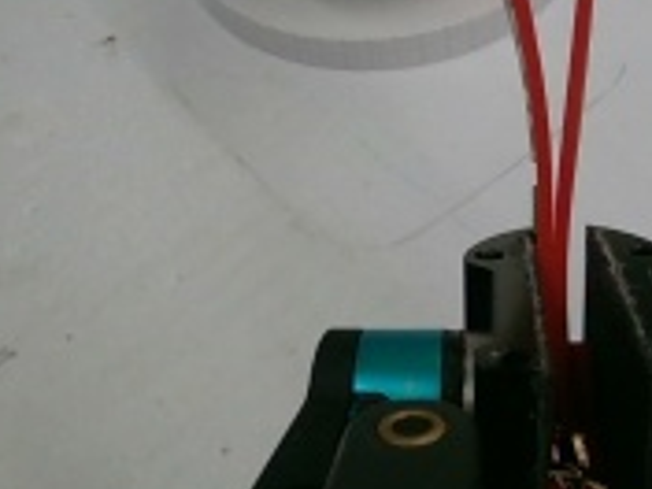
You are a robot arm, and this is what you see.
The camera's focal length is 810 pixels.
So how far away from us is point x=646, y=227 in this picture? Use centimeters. I'd say 25.0 cm.
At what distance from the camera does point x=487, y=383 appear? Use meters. 0.077 m.
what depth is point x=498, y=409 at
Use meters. Its depth is about 0.077 m.
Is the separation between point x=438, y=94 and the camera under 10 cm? No
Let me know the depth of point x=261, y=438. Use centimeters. Maybe 23.7 cm.
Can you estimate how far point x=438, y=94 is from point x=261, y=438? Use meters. It's about 0.143 m.
